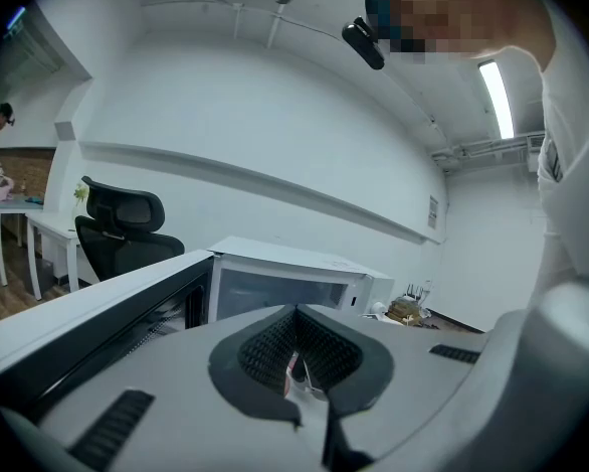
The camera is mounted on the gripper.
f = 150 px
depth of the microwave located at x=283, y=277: 0.294m
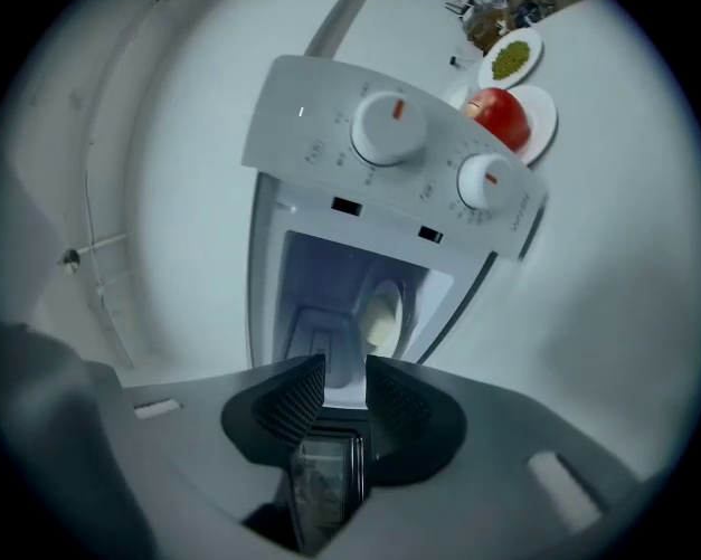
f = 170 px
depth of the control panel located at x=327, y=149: 0.081m
